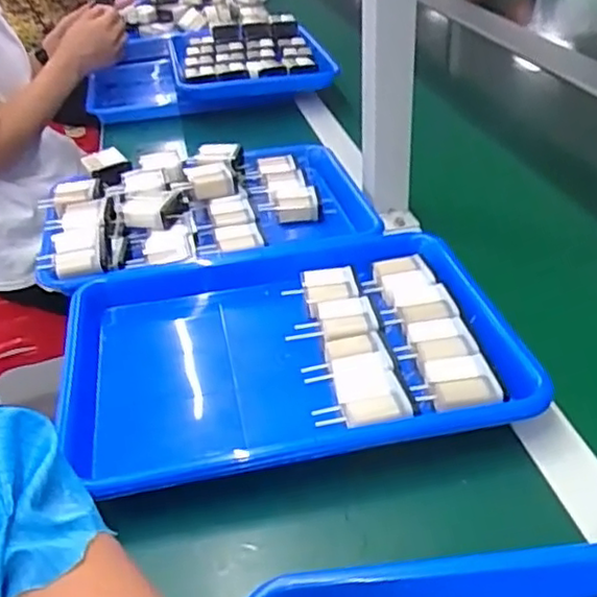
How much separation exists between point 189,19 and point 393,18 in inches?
31.13

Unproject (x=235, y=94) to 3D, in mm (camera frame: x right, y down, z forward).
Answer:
(-94, -303, 1023)

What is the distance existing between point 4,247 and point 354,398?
79.5 centimetres

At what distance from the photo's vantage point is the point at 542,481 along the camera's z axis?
440 millimetres

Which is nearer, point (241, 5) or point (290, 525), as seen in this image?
point (290, 525)

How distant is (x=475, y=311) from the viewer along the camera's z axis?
53.6cm

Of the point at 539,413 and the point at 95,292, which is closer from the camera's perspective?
the point at 539,413

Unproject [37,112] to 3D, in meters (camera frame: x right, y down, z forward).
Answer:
(-0.386, -0.275, 1.013)

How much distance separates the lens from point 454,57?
6.712 ft

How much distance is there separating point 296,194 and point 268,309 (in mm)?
191

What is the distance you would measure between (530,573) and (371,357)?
0.631ft

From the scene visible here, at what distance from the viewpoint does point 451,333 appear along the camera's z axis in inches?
20.44

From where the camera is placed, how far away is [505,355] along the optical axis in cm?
48.5

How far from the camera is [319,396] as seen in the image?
48.6 centimetres

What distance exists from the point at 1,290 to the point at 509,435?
2.988ft

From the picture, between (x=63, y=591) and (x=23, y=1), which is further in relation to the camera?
(x=23, y=1)

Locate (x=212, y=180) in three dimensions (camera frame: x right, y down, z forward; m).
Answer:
(-0.094, -0.129, 0.746)

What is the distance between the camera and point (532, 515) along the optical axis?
42.5cm

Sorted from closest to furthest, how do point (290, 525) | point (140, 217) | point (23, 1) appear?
point (290, 525) < point (140, 217) < point (23, 1)

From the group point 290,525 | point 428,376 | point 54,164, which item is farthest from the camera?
point 54,164

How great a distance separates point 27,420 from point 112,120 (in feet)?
2.616

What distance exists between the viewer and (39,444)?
333 mm

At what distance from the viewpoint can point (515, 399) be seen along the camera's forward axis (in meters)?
0.450
